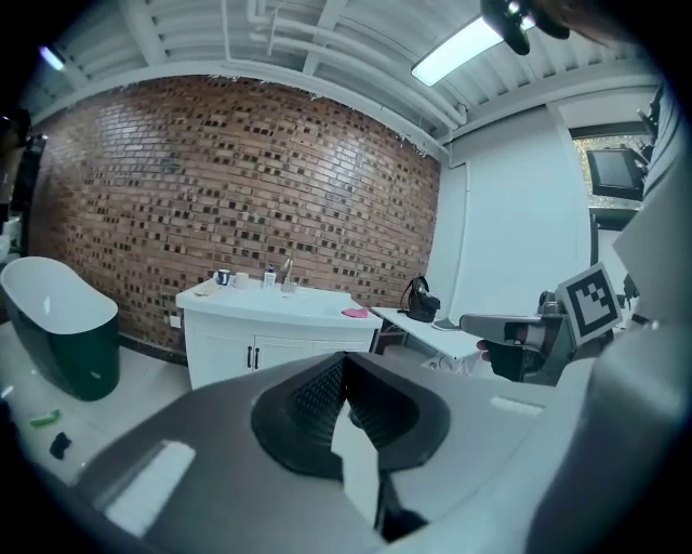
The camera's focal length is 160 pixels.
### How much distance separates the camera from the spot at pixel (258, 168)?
Approximately 930 mm.

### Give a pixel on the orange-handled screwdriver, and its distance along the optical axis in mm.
This image doesn't seem to have an orange-handled screwdriver in it.

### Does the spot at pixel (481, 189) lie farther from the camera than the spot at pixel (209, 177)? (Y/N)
Y.

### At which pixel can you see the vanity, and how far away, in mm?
(266, 324), 689 mm

